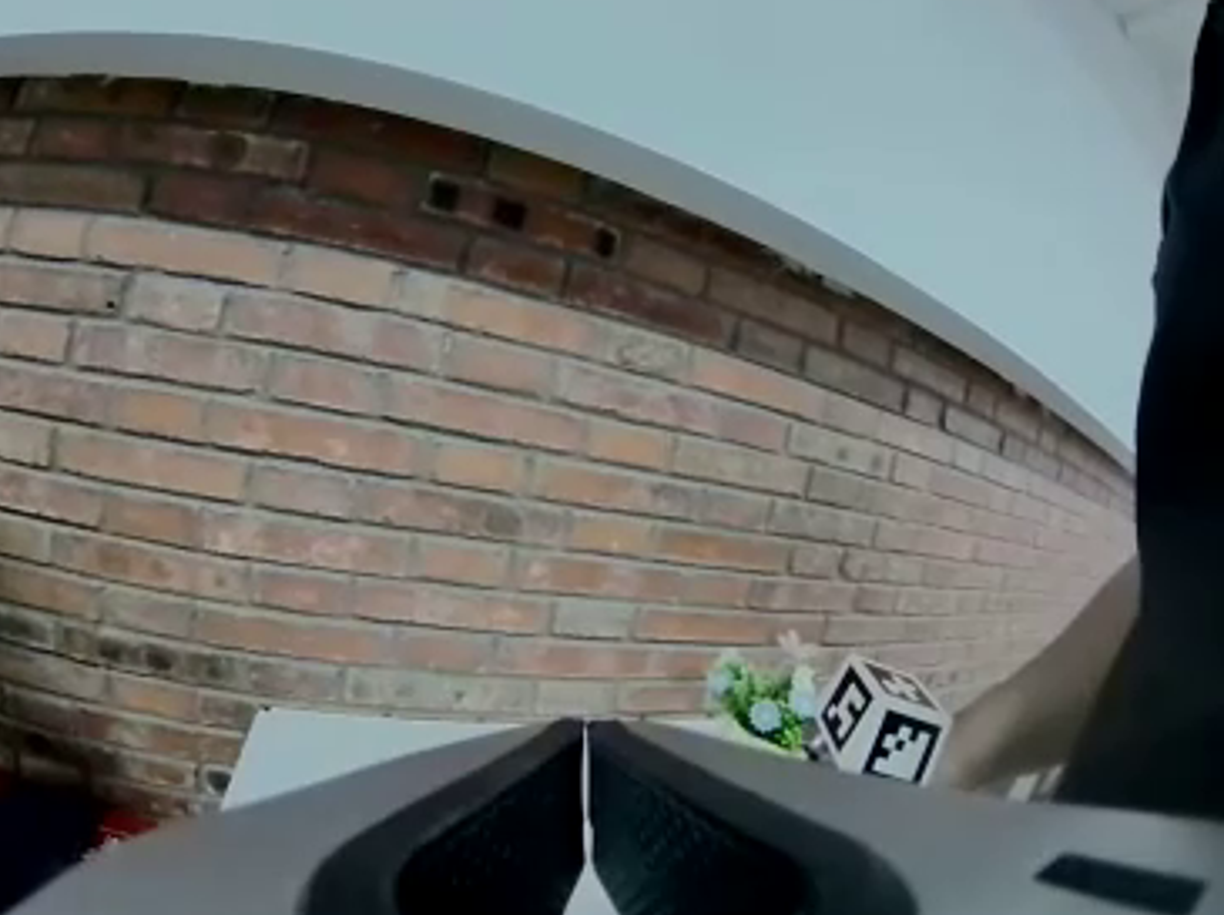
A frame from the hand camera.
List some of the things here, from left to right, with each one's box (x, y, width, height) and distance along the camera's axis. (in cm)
green potted plant: [708, 633, 110, 124], 55.1 cm
black and white marker cube: [822, 657, 127, 124], 29.4 cm

